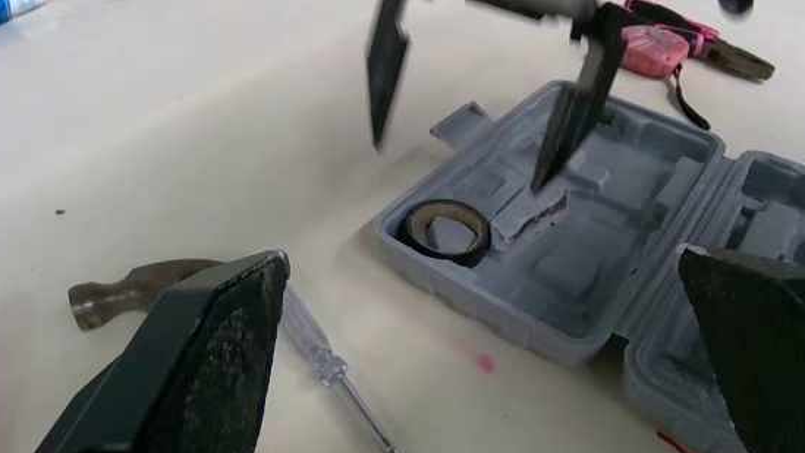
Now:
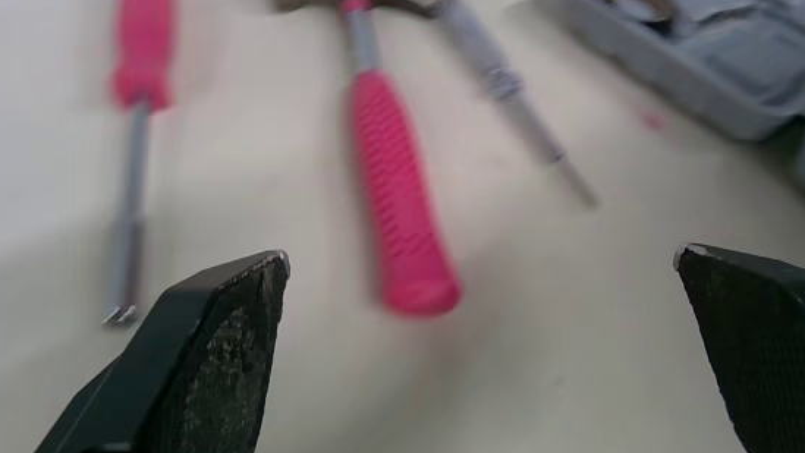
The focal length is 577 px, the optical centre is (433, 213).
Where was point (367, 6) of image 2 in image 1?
hidden
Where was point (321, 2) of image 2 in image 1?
[131, 308]
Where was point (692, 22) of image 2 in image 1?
[506, 239]
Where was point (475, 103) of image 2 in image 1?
[300, 402]
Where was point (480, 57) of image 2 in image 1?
[302, 339]
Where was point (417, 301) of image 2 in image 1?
out of view
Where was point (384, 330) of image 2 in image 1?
out of view
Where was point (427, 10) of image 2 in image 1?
hidden
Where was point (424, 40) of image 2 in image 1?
hidden
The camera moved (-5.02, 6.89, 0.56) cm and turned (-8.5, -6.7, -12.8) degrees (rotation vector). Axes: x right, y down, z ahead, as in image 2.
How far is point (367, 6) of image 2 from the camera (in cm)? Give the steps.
In image 1: hidden, so can't triangulate
Depth ≈ 24.2 cm
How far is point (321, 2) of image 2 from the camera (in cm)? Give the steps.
In image 1: (131, 308)
Lens distortion: small
Corrected for the turn = (131, 308) rotated by (8.5, 6.7, 12.8) degrees = (210, 162)
Parallax in y = 162 - 2 = 160 px
Pixels from centre = 162 - 213 = -51 px
Depth = (focal length · move down - pixels from centre · move ahead) / parallax = (577 · 6.89 - (-51) · 0.56) / 160 = (3975.53 - (-28.56)) / 160 = 4004.09 / 160 = 25.0 cm
